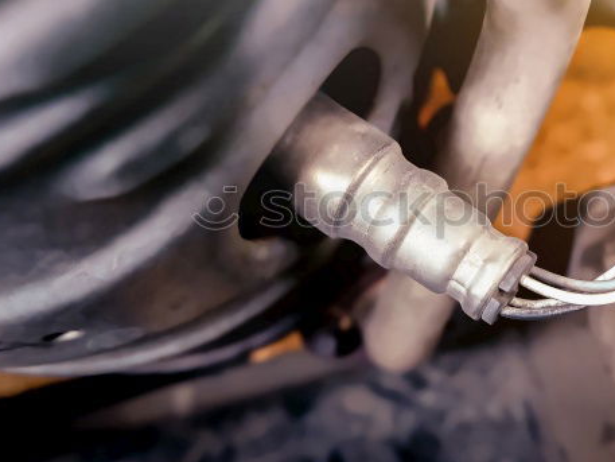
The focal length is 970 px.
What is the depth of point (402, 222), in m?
0.156
